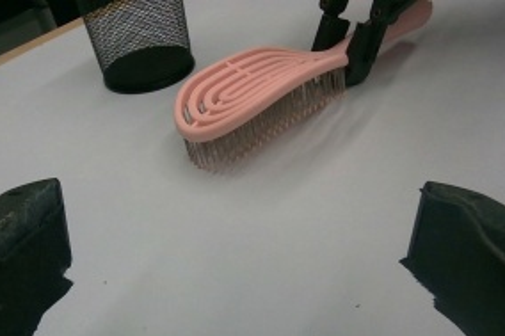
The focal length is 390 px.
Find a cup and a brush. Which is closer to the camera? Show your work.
Cup: at (139, 34), depth: about 29.5 cm
Brush: at (269, 84), depth: about 22.8 cm
Compare the depths: 22.8 < 29.5
Closer: brush
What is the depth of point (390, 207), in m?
0.191
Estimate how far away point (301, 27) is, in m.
0.377
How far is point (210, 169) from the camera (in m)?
0.235
